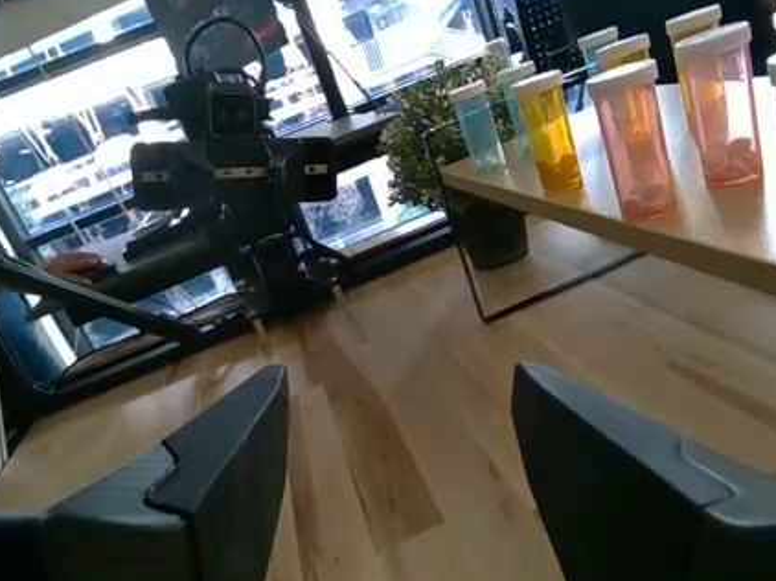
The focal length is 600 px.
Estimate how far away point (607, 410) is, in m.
0.084
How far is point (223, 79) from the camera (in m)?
0.595
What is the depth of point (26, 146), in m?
3.459
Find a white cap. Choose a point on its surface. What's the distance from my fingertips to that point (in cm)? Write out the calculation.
Where the fingertips would meet: at (411, 386), depth ≈ 10.9 cm
White cap: at (629, 76), depth ≈ 23.7 cm
Ahead = object depth - fingertip depth = 23.7 - 10.9 = 12.8 cm
Right of the fingertips ≈ 10.0 cm
Down from the fingertips ≈ -10.2 cm
Total distance = sqrt(ahead^2 + right^2 + down^2) = sqrt(12.8^2 + 10.0^2 + (-10.2)^2) = 19.2 cm
